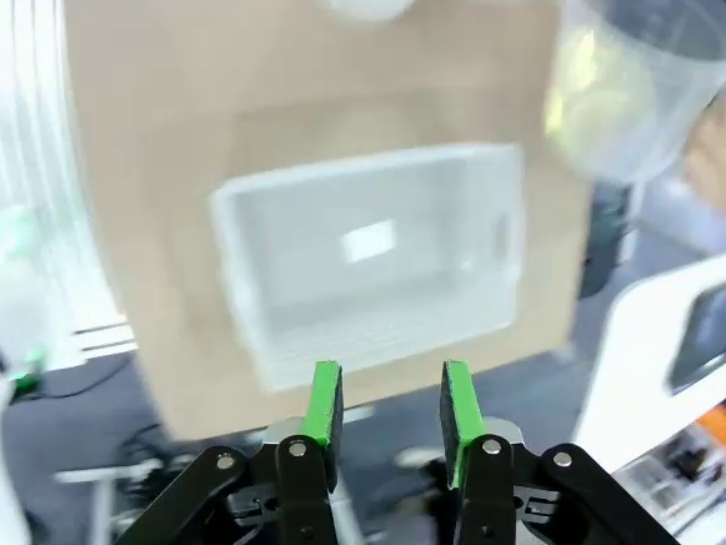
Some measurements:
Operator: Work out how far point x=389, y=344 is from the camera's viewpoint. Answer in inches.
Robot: 19.2
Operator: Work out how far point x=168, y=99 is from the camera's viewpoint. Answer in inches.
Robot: 14.3
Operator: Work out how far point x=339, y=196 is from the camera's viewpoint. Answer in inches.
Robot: 18.0
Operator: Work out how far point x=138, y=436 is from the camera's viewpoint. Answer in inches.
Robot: 58.7
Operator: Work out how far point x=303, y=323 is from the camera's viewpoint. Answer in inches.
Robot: 19.9
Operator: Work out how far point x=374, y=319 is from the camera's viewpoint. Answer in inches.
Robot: 21.0
